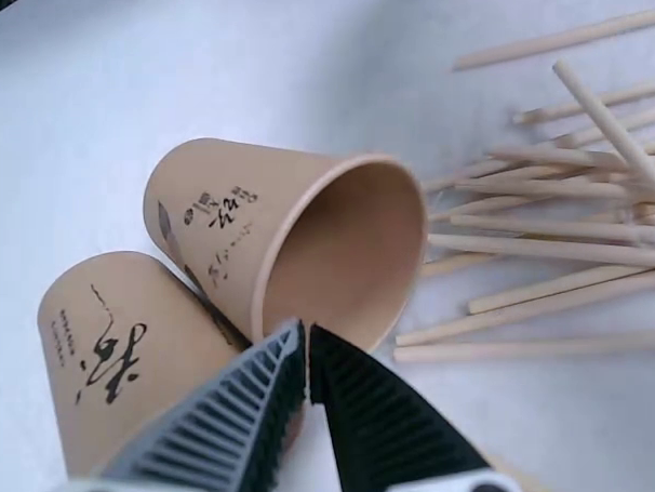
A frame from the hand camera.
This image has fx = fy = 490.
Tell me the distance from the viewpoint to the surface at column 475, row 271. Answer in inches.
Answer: 7.2 inches
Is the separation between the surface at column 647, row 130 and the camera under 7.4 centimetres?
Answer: no
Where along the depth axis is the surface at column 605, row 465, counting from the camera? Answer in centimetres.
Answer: 14.7 centimetres
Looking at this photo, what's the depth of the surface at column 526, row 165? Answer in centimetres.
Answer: 19.2 centimetres
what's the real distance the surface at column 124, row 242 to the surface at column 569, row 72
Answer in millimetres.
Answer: 221 millimetres
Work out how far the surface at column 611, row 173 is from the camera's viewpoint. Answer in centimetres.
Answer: 17.8 centimetres
